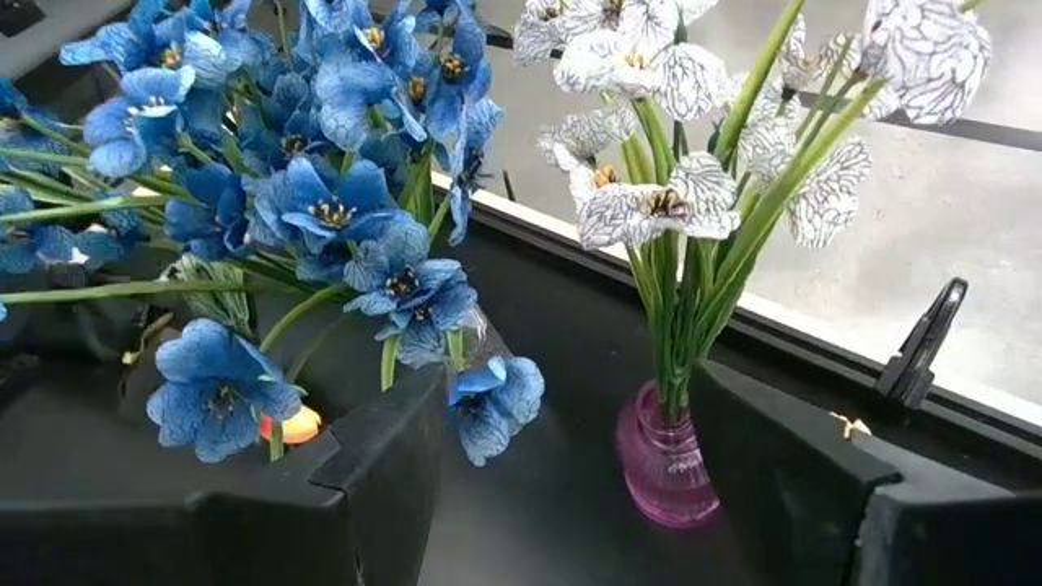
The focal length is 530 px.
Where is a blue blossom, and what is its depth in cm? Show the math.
Position in the image: (225, 388)
Edges: (159, 348), (254, 440)
Size in pixels = √((254 - 159)² + (440 - 348)²) = 132 px
Actual size ≈ 3.5 cm
Depth = focal length · actual size / size in pixels = 530 · 3.5 / 132 = 14.1 cm
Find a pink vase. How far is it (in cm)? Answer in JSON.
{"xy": [660, 454], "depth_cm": 26.6}
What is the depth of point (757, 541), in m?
0.082
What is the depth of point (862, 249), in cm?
134.4
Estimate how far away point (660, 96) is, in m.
0.126
